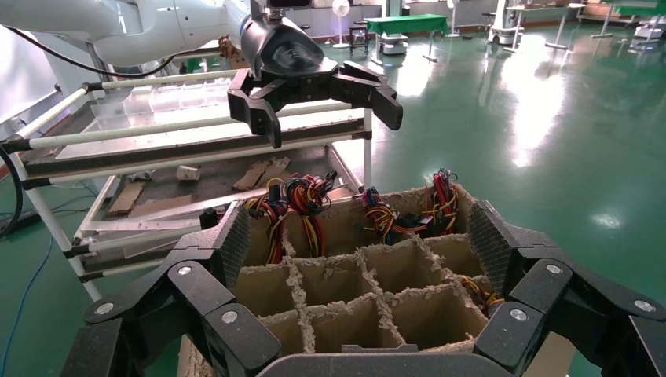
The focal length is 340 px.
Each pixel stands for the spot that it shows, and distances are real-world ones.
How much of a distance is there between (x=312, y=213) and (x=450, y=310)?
0.219 metres

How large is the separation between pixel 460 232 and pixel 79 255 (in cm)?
127.0

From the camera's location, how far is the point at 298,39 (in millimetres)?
356

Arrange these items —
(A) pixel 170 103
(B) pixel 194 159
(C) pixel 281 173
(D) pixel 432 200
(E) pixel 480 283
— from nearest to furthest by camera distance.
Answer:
(E) pixel 480 283
(D) pixel 432 200
(B) pixel 194 159
(A) pixel 170 103
(C) pixel 281 173

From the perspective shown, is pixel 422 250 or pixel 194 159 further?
pixel 194 159

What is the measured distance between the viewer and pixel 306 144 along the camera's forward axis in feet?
3.776

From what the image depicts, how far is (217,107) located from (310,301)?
108.9 cm

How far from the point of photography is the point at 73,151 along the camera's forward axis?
3.476ft

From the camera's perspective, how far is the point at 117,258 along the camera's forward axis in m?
1.231

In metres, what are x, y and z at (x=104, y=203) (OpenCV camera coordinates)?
(-1.070, 0.050, 1.576)

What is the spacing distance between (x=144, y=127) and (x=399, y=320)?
0.976 meters

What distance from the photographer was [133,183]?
1.630 m

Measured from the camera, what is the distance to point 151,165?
1060 mm

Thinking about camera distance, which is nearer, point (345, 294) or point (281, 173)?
point (345, 294)

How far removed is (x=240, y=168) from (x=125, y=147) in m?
0.678

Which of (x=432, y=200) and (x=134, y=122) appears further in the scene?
(x=134, y=122)

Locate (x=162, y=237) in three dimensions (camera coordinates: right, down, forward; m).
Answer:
(-0.637, 0.167, 1.253)

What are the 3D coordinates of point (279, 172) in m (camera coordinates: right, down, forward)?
(-0.268, -0.096, 1.662)

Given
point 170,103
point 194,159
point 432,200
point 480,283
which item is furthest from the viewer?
point 170,103

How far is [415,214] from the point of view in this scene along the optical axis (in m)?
0.545

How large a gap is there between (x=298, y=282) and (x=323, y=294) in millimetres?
64

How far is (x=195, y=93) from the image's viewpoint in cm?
138.1

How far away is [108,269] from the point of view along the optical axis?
1.209 metres
